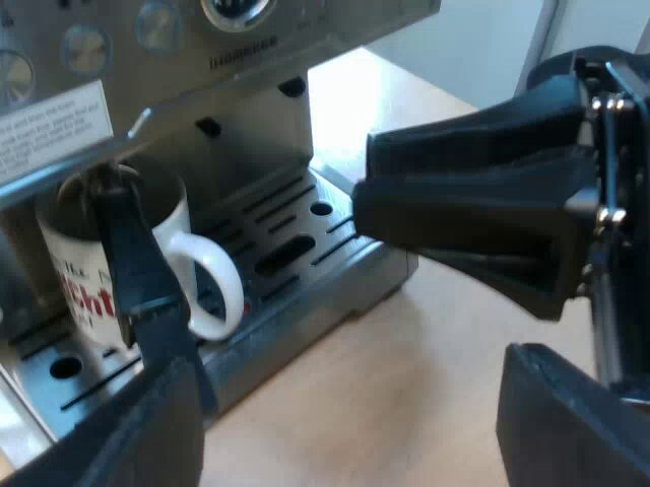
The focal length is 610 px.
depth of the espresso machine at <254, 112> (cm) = 45.8
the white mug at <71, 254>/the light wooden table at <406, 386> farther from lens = light wooden table
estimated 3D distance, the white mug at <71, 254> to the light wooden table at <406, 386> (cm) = 25.0
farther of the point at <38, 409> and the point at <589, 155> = point at <38, 409>
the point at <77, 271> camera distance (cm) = 33.9
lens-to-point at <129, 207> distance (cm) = 27.5
